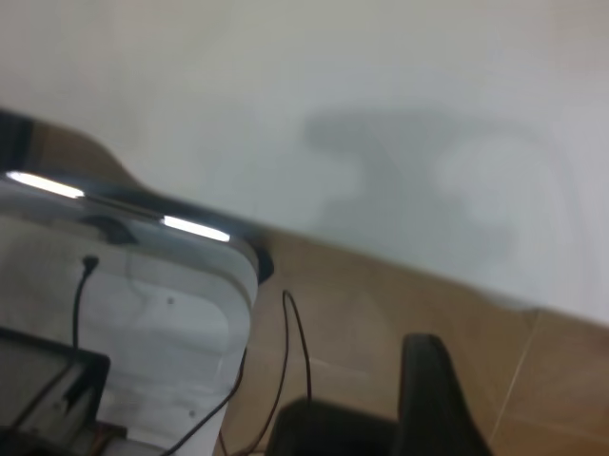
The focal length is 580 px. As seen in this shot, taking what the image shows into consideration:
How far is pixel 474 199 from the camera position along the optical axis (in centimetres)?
39.4

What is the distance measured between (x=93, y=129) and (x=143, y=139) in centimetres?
3.2

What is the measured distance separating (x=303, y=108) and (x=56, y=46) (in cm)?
16.0

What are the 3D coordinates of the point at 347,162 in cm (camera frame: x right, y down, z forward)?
(3.2, -4.7, 38.7)

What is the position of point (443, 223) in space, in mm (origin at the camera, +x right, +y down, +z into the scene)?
(99, -6, 397)

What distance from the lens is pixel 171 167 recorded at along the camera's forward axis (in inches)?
15.12

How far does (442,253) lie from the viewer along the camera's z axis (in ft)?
1.313

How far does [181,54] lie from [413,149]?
0.535 feet

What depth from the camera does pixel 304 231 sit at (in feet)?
1.294

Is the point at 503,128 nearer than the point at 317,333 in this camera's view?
Yes

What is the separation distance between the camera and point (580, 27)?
377 millimetres

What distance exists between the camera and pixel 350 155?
1.268 ft

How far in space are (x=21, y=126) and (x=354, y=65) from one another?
0.219 metres

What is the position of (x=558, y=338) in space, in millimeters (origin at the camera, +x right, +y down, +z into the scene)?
(573, 235, 1294)

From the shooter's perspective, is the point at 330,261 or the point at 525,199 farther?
the point at 330,261

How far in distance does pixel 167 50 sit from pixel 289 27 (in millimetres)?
79

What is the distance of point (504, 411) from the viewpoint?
1.336 metres

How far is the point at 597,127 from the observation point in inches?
15.30

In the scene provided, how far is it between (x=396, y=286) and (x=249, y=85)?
93.5 cm

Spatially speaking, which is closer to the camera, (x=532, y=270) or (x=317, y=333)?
(x=532, y=270)

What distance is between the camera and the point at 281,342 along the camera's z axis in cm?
128.5
